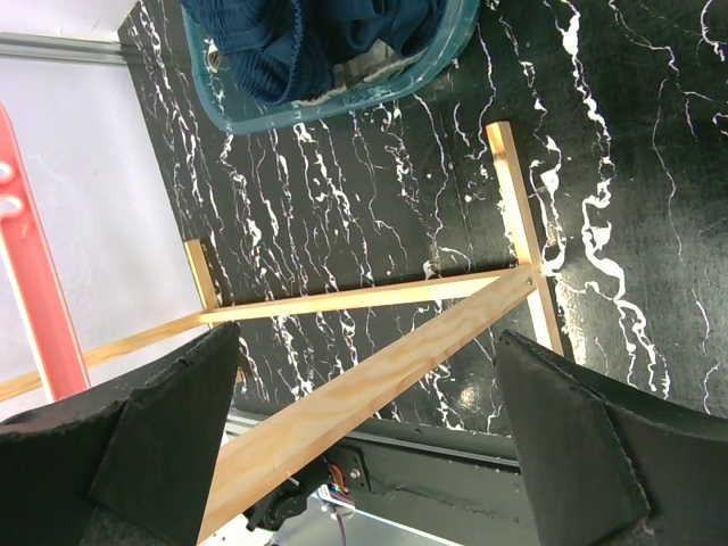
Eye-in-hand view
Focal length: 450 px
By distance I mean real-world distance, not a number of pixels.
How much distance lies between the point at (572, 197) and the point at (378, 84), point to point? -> approx 18.8 cm
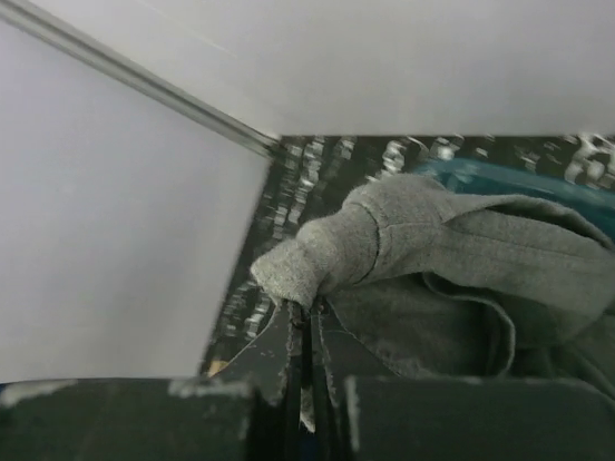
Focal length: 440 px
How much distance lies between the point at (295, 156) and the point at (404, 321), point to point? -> approx 59.5 cm
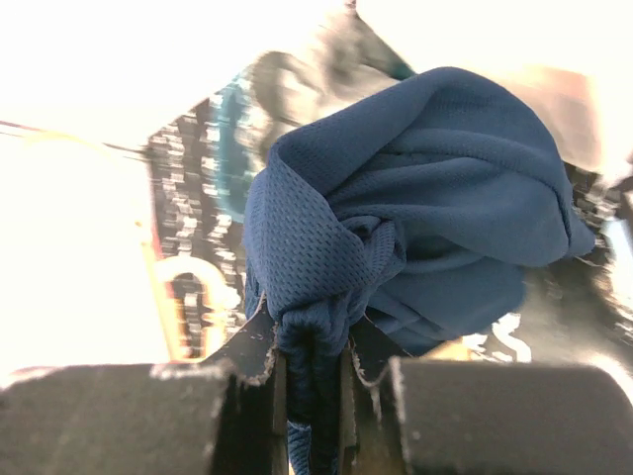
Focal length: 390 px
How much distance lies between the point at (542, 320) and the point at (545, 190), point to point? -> approx 32.5 cm
